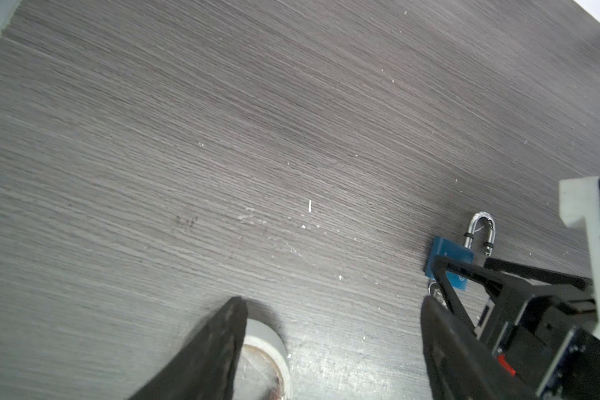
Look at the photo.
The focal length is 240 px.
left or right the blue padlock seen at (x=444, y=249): right
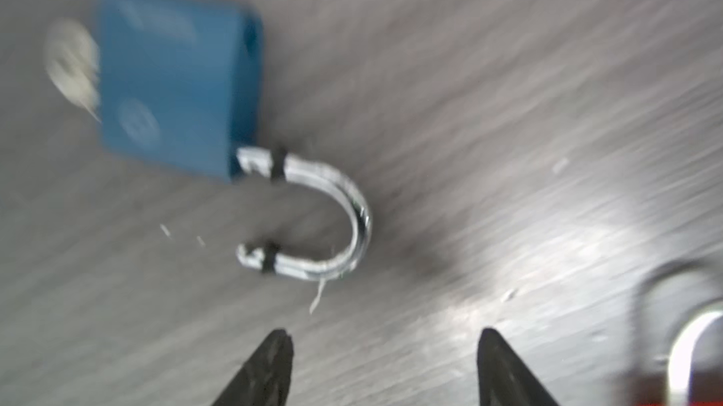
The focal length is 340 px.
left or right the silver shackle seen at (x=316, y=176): left
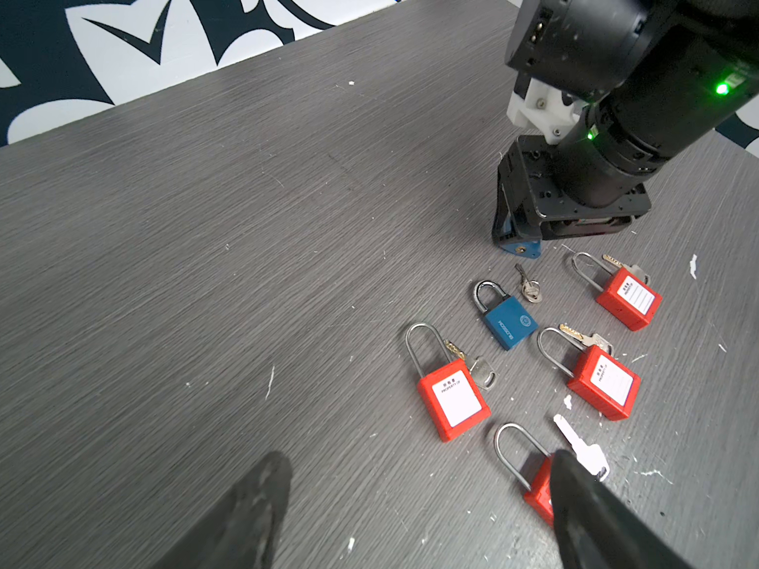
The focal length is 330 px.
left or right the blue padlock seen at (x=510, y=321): right
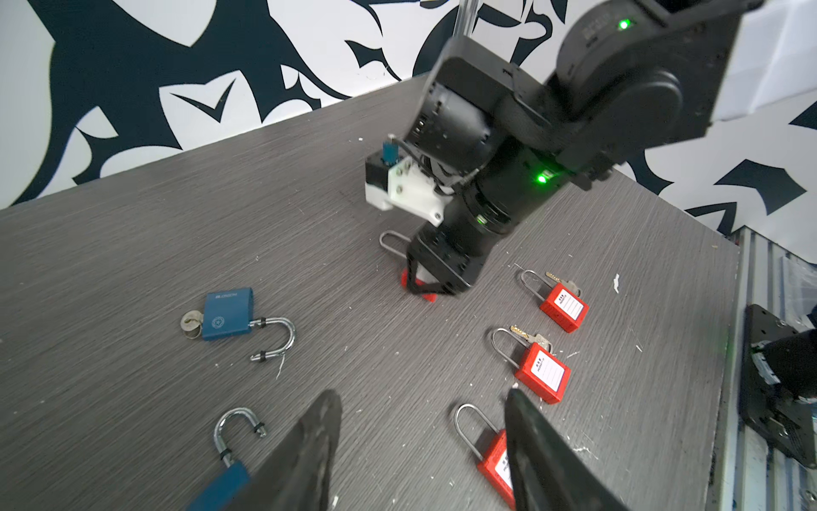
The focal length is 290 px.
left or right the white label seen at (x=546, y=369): right
